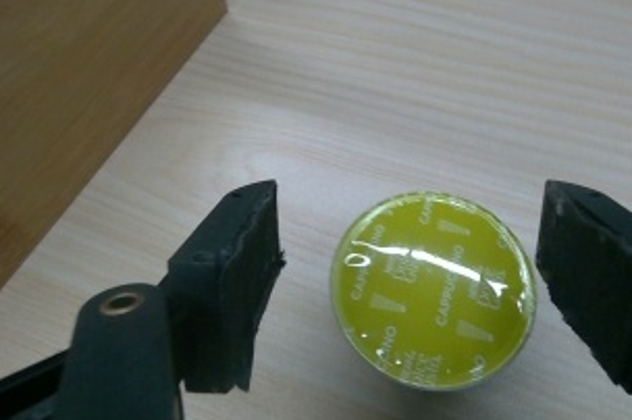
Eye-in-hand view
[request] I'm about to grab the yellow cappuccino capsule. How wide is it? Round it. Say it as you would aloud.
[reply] five centimetres
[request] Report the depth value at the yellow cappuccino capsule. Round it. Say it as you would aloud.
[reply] eleven centimetres
